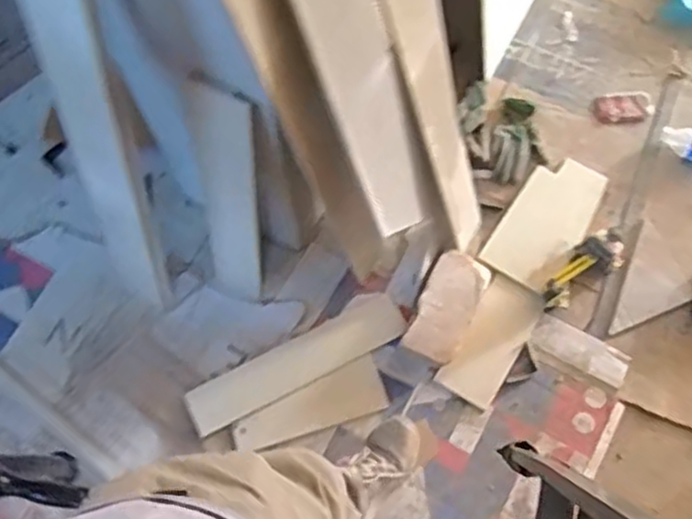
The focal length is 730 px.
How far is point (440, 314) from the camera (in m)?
1.452
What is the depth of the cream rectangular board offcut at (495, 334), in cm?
151.9
